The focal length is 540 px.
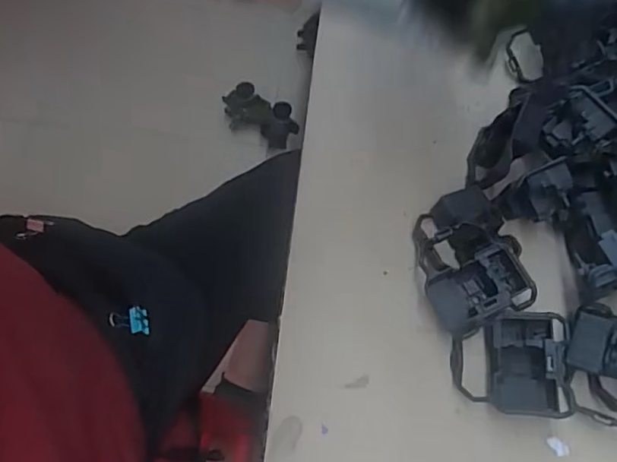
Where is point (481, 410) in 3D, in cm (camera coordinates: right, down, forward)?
(12.1, 12.6, 37.9)

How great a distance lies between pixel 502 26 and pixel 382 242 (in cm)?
18.2

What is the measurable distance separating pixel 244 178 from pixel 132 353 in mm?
351

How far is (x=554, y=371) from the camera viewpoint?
36.0 cm

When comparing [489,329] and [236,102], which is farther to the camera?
[236,102]

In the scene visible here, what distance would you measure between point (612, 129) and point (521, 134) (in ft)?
0.20

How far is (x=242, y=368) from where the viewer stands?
0.88 meters

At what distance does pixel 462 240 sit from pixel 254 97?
95.7 centimetres

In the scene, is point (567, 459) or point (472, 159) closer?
point (567, 459)

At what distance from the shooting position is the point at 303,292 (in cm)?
41.5

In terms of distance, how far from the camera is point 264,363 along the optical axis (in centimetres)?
88.0

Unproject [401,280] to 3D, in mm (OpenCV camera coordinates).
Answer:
(73, 39, 426)

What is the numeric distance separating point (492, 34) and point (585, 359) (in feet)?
0.73

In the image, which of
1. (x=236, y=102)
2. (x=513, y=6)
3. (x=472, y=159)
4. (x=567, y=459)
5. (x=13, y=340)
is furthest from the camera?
(x=236, y=102)

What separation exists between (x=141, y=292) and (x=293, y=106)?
941 millimetres

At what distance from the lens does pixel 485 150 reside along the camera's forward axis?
0.46 metres

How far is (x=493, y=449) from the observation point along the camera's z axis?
36.8 centimetres

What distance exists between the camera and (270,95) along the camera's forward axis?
1271 mm

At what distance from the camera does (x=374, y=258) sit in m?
0.43

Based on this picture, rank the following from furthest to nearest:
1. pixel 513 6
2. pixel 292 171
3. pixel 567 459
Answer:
1. pixel 292 171
2. pixel 567 459
3. pixel 513 6

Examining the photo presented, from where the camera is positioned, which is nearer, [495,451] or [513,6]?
[513,6]

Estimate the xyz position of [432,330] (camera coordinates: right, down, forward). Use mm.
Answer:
(94, 76, 410)

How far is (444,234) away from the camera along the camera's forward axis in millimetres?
408
